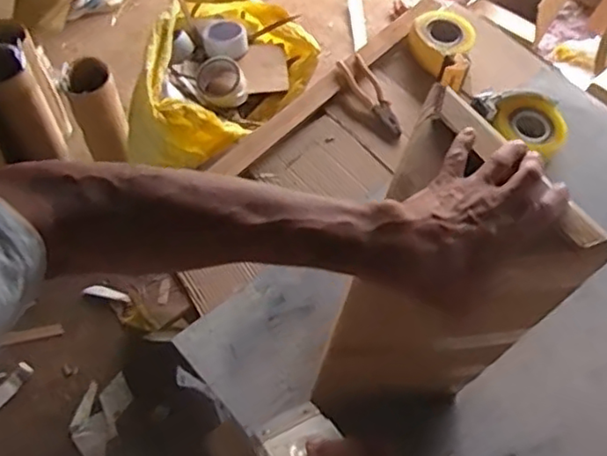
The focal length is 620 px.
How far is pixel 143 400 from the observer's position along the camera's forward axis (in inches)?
61.16

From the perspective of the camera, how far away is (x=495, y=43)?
1318 millimetres

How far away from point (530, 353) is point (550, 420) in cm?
10.0

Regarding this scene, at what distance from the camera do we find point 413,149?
0.543 metres

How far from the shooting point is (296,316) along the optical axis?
0.945m

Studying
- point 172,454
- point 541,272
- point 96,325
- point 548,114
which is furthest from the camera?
point 96,325

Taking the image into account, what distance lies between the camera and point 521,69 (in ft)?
4.253

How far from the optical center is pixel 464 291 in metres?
0.458

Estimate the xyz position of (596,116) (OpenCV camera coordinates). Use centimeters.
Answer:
(57.4, -21.8, 122.3)

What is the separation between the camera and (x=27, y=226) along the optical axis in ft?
1.151

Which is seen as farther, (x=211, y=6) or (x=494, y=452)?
(x=211, y=6)

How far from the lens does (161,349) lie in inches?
62.78

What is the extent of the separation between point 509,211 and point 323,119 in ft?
2.355

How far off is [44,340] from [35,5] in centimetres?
101.7

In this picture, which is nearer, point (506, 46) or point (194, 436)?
point (506, 46)

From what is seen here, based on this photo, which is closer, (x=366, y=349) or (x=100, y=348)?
(x=366, y=349)

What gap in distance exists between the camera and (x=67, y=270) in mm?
391

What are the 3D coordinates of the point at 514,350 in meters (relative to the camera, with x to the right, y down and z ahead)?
(0.317, 0.184, 0.937)

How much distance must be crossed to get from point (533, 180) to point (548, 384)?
0.533 metres

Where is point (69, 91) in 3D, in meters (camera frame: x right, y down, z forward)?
(-0.597, -0.350, 1.594)

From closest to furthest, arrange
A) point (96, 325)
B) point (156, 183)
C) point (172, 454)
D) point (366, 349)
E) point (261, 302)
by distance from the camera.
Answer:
point (156, 183) → point (366, 349) → point (261, 302) → point (172, 454) → point (96, 325)

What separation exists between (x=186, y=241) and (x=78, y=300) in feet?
4.685

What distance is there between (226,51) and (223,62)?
0.200 feet
